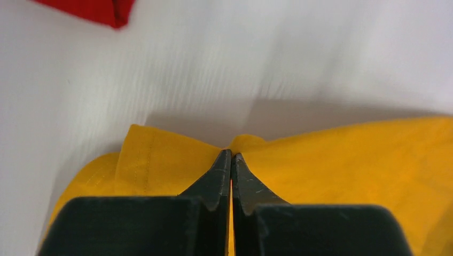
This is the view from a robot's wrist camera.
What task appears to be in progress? Handling or folding fabric
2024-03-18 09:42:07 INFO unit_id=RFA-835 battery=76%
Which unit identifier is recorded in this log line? The recorded unit identifier is RFA-835.
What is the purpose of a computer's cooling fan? A cooling fan moves air through the computer to carry heat away from its components.
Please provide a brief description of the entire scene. A mustard-yellow piece of fabric lies on a pale surface, with the dark fingers of a gripper in front of it. Part of a red item is visible at the upper left edge of the view.
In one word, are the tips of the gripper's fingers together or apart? Together
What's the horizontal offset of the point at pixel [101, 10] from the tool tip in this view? The lateral offset of the point at pixel [101, 10] from the gripper fingertips is 8.6 centimeters left.
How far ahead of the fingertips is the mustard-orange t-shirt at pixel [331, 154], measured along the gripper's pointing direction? The axial distance from the jaws to the mustard-orange t-shirt at pixel [331, 154] is 3.9 centimeters.
